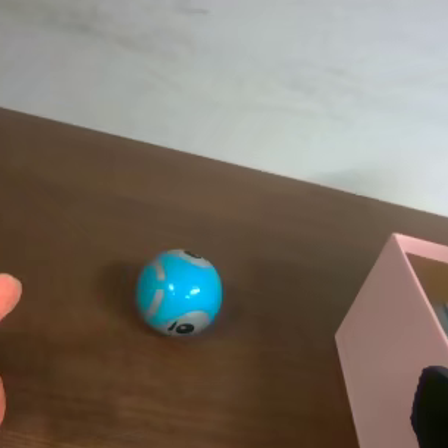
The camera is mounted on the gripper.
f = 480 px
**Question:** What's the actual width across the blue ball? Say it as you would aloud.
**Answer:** Two inches.

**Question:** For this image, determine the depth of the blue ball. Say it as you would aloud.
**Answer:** Twelve inches.

